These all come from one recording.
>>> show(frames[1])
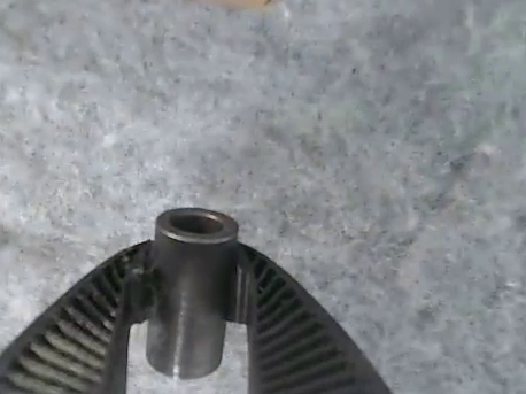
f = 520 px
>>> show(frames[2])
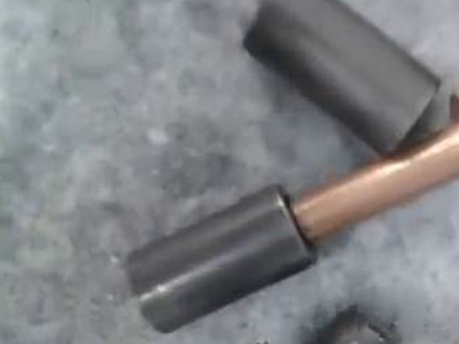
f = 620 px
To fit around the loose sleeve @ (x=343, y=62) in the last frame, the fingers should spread 1.8 cm.
